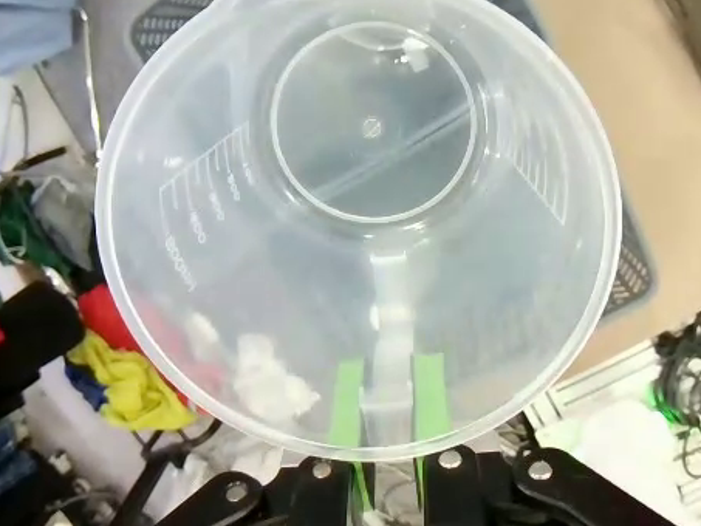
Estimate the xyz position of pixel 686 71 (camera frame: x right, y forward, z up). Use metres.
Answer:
(0.348, 0.485, 0.194)

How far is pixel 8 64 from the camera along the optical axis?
1201 mm

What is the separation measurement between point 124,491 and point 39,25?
190.8 centimetres

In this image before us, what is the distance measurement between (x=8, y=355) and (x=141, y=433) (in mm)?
803

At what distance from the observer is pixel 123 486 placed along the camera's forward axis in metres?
2.19

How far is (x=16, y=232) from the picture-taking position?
1548 millimetres

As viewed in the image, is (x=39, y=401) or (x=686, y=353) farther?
(x=39, y=401)

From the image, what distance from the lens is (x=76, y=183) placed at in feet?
5.23

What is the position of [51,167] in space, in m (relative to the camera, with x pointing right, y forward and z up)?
(-0.970, 1.632, 0.302)

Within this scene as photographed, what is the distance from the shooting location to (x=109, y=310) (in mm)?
1584

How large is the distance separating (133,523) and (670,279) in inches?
64.74

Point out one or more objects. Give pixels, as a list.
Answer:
- beaker (362,187)

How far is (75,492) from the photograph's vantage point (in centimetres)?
212.7

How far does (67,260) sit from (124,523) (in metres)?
0.84

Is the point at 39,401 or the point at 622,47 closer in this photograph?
the point at 622,47

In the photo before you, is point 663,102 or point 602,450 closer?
point 663,102

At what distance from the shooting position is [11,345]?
120.4 cm

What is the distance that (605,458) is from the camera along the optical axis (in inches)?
28.29
